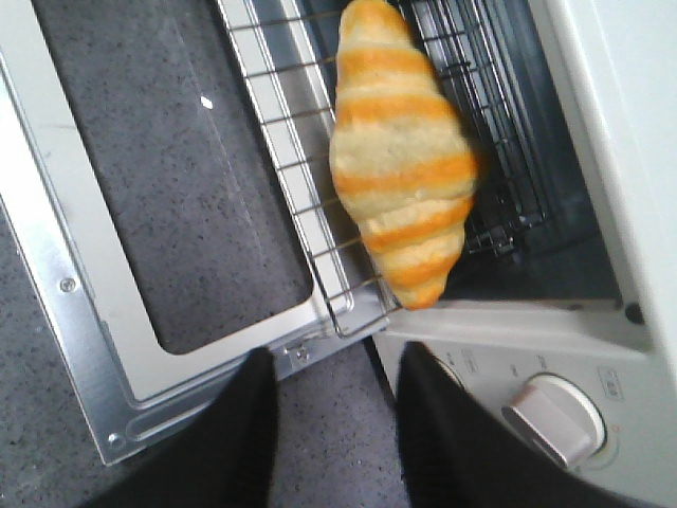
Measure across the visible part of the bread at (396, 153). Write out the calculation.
True span ≈ 12.1 cm
Edges: (338, 44), (455, 261)
Apparent span = √((455 - 338)² + (261 - 44)²) = 247 px
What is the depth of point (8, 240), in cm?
25.0
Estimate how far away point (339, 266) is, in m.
0.291
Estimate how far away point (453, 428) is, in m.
0.079
